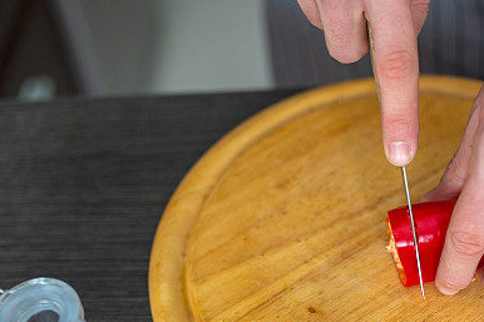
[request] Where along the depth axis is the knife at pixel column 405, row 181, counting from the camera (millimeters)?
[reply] Around 650 mm.
